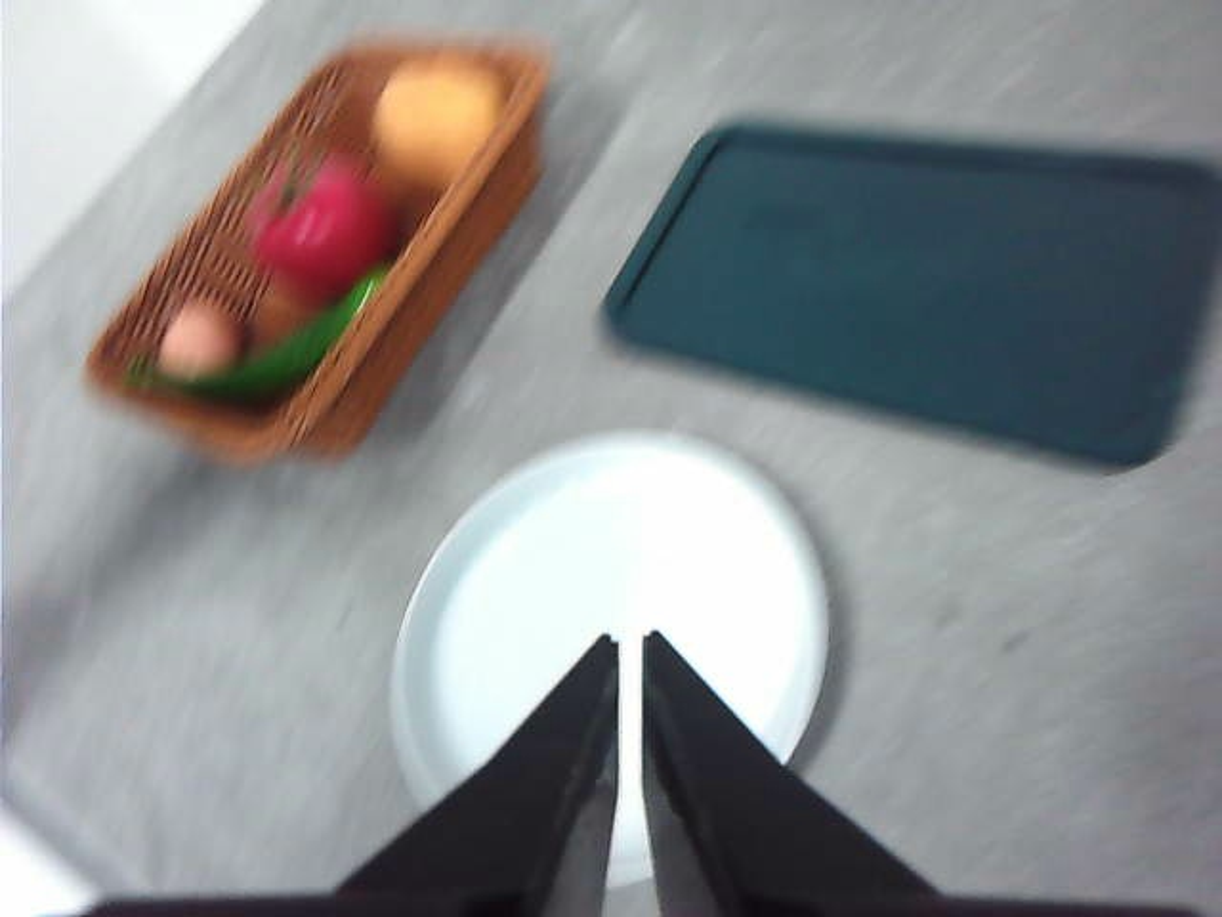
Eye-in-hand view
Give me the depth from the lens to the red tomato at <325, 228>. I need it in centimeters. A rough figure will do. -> About 49 cm.
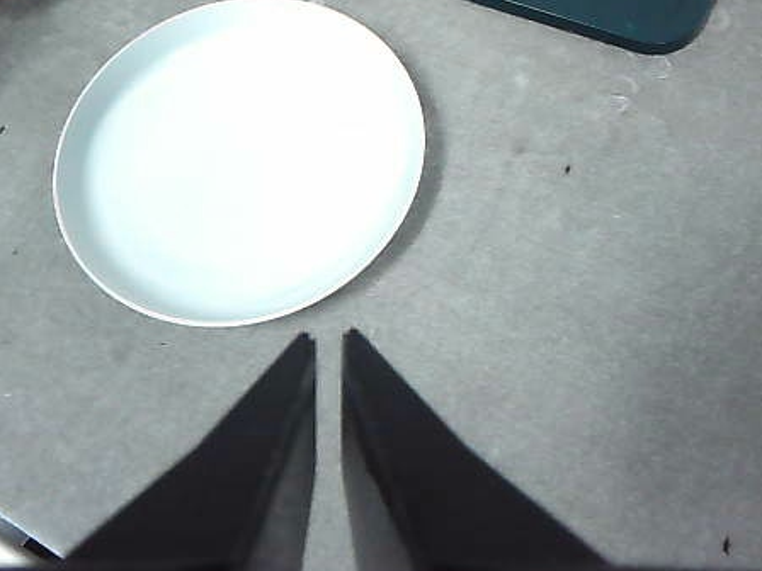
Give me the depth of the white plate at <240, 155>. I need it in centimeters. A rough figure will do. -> About 39 cm.
